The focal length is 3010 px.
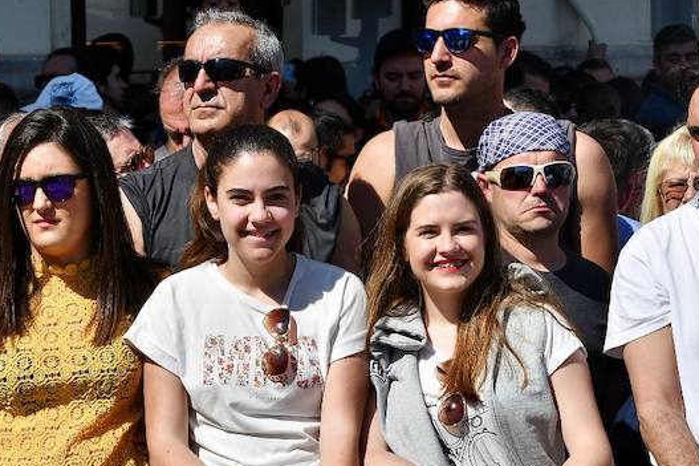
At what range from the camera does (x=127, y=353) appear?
8.33 meters

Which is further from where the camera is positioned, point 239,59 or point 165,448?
point 239,59

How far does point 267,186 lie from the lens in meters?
8.37

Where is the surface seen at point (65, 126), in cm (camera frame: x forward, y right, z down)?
(857, -80, -30)

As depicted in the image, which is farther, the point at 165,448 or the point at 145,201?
the point at 145,201

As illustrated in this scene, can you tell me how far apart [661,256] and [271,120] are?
359cm

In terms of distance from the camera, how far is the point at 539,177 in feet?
29.0

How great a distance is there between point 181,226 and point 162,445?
1497 mm

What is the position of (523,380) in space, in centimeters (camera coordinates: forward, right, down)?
(803, 46, 39)

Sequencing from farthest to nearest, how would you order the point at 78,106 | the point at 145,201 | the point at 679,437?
the point at 78,106 > the point at 145,201 > the point at 679,437

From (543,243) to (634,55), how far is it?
12.6 meters

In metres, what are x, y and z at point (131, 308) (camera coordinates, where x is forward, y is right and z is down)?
(8.51, -0.61, 0.21)

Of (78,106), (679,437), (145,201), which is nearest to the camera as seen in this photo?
(679,437)

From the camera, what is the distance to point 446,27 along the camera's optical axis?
9827mm

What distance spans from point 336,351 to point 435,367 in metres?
0.27

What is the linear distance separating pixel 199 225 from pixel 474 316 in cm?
94

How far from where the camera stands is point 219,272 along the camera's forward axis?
27.7 ft

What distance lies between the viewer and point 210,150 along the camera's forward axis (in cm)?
895

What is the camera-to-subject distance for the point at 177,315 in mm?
8241

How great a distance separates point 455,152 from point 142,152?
197cm

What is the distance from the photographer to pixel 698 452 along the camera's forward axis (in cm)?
789

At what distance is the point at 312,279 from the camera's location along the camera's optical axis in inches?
333

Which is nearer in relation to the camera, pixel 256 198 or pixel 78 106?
pixel 256 198
